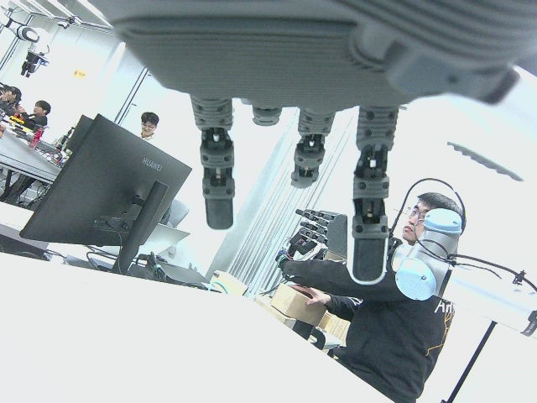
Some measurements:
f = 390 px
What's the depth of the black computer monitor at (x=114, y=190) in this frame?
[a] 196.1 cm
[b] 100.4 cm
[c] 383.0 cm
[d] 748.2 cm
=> [b] 100.4 cm
